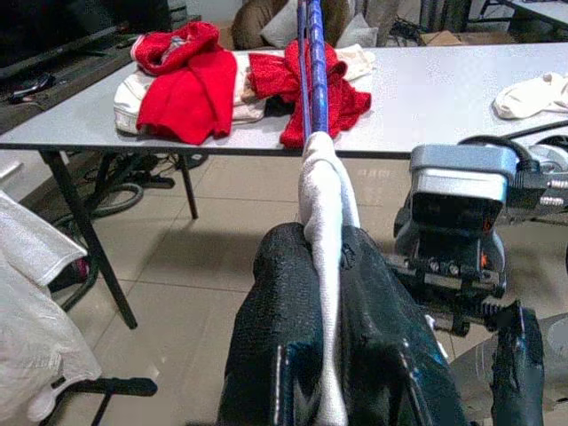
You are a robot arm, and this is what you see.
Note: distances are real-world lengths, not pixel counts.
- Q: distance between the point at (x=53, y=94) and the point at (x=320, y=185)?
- about 142.1 centimetres
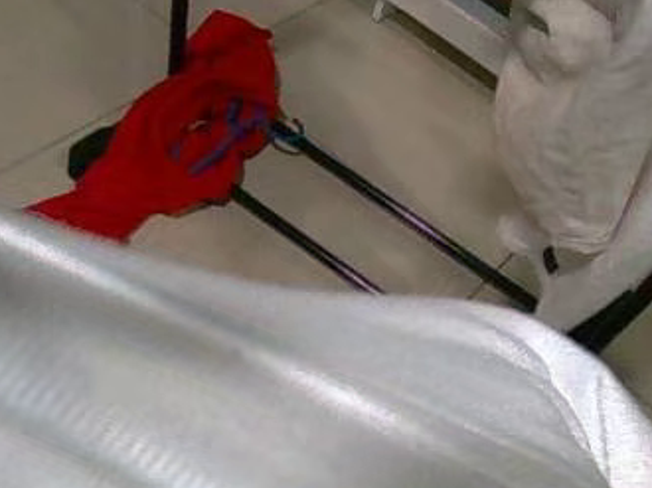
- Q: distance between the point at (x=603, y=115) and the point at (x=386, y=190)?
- about 48.1 centimetres
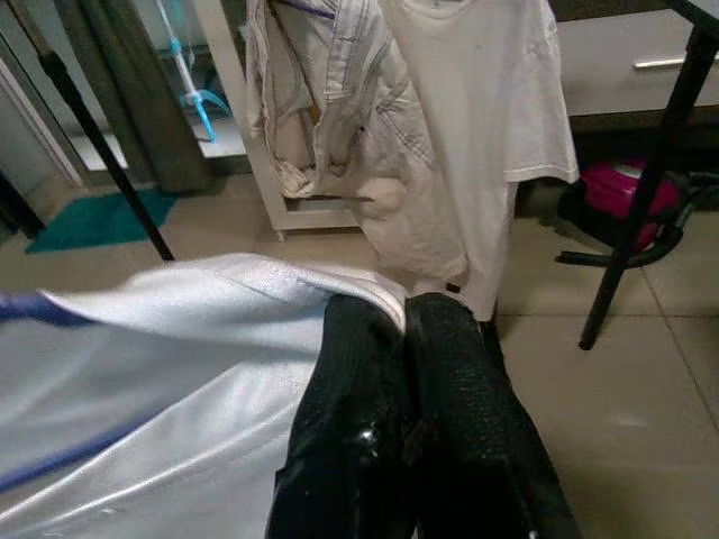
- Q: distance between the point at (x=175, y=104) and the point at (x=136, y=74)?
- about 12.3 centimetres
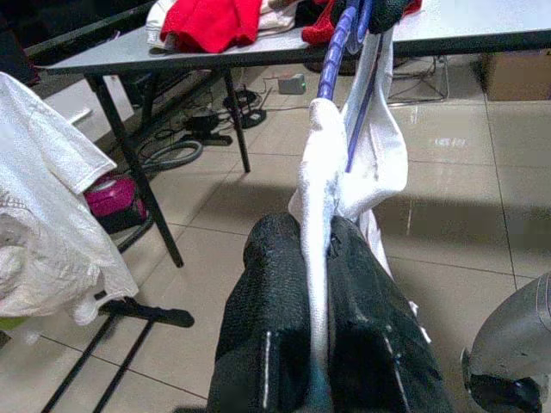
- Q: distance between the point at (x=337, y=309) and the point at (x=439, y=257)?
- about 107.8 centimetres
